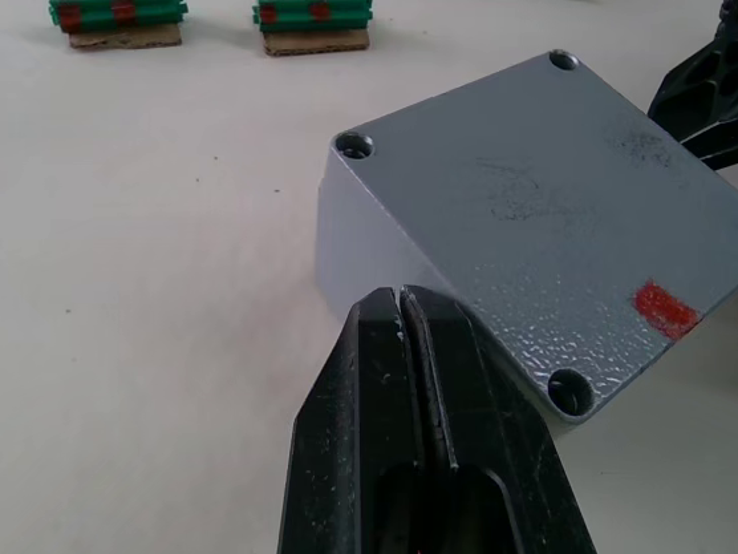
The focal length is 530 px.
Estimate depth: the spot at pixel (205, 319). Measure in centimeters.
around 14.5 centimeters

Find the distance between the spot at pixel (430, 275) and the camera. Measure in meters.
around 0.097 meters

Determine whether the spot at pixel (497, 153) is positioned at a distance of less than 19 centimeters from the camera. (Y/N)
Y

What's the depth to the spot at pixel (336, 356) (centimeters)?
around 8.0 centimeters

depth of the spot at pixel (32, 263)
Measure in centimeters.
around 14.5 centimeters

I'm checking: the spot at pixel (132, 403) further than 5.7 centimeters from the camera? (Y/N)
Y

